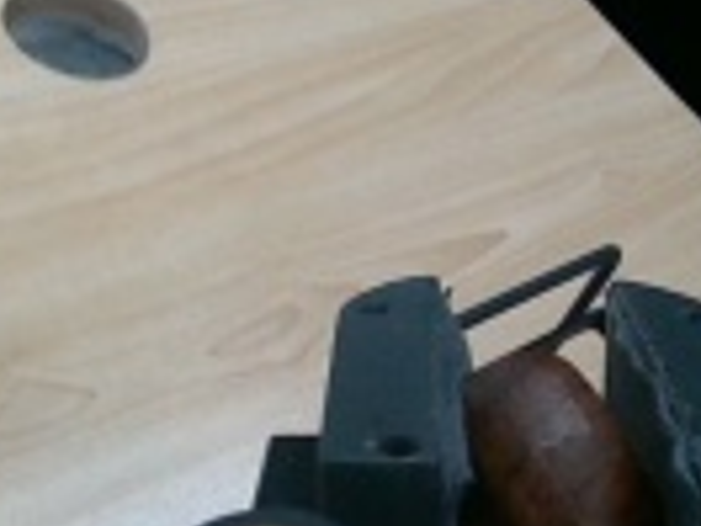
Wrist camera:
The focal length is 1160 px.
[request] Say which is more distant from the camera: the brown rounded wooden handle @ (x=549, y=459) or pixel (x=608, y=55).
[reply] It's pixel (x=608, y=55).
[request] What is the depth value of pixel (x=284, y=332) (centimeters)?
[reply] Depth: 36.1cm.
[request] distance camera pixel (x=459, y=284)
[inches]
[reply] It's 15.8in away.
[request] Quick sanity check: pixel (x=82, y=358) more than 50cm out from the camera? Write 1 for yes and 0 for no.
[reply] 0
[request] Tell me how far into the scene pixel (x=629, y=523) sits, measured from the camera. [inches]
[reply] Around 3.6in.
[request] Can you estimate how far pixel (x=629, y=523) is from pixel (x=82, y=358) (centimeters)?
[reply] It comes to 25.8cm.
